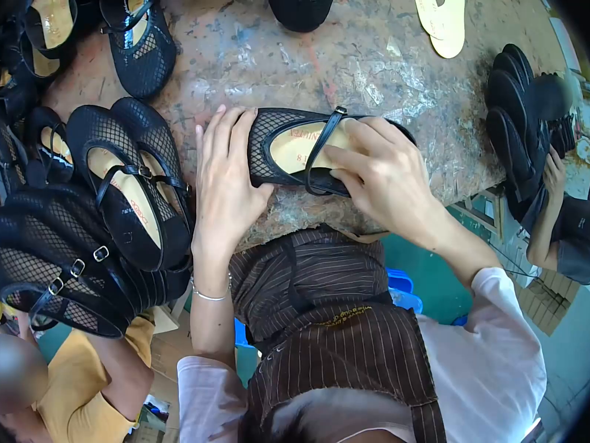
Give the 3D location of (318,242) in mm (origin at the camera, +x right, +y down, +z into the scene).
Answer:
(41, 37, 403)

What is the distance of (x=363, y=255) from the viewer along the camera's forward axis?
40.0 cm

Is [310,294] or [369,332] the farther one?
[310,294]

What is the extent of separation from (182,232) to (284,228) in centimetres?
14.1

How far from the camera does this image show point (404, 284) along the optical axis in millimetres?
1110

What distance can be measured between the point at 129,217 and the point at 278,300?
0.263 metres

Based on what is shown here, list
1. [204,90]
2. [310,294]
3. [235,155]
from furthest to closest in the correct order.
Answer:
[310,294] > [204,90] > [235,155]

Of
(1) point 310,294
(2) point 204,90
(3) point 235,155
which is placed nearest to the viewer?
(3) point 235,155

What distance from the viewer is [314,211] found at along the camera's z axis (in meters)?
0.313

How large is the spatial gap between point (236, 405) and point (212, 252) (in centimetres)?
17.9

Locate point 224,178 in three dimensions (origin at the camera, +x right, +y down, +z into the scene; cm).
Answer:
(-6.9, -4.3, 21.5)

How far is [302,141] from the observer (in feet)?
0.839

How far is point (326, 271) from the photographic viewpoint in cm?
36.2

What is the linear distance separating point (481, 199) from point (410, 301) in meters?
0.843

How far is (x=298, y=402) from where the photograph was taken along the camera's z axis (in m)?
0.165

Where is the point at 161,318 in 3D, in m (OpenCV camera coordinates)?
(-0.436, 0.323, 0.607)

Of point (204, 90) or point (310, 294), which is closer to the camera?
point (204, 90)

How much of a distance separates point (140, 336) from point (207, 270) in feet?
1.578

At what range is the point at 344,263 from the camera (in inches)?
15.04

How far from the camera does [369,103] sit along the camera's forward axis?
0.827ft

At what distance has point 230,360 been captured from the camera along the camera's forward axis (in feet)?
1.023

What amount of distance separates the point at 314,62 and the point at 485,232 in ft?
5.726
